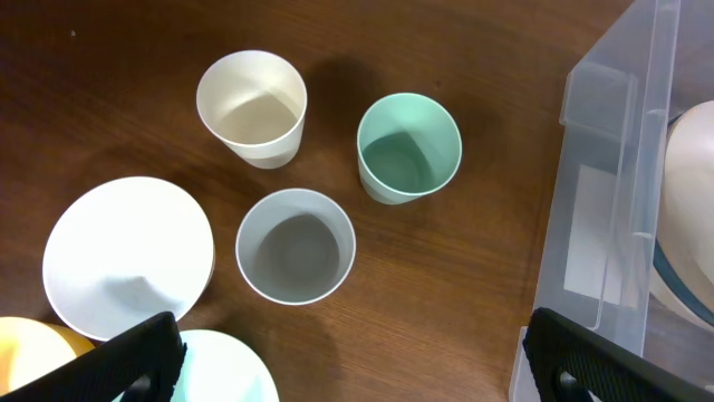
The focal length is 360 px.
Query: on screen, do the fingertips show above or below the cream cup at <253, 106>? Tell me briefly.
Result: The fingertips appear below the cream cup at <253, 106> in the image.
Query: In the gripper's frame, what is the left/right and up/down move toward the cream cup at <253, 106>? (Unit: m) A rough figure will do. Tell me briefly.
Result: The move is 0.09 meters left and 0.01 meters up.
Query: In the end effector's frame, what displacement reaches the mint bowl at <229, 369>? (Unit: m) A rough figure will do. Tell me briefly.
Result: Move 0.11 meters left, 0.18 meters down and 0.13 meters forward.
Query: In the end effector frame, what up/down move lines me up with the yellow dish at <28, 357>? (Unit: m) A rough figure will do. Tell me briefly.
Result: You need 0.16 meters down.
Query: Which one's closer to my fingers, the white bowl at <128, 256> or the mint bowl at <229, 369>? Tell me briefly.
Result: The mint bowl is closer.
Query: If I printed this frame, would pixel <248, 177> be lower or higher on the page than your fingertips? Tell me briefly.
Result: In the frame, pixel <248, 177> appears higher than the fingertips.
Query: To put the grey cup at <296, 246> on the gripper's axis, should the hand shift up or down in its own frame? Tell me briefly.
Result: Move down.
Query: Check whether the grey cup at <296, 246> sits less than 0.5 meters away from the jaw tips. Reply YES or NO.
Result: YES
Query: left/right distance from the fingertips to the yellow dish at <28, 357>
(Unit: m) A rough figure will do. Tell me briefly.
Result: About 0.26 meters left.
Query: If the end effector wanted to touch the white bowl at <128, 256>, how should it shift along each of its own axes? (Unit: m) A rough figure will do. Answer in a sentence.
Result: It's 0.20 meters left, 0.10 meters down and 0.18 meters forward in the gripper's frame.
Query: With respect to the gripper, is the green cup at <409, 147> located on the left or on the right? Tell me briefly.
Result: Should be right.
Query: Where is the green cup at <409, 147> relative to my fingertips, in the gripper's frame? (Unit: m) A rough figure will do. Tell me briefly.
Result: Shift 0.05 meters right, 0.03 meters down and 0.25 meters forward.
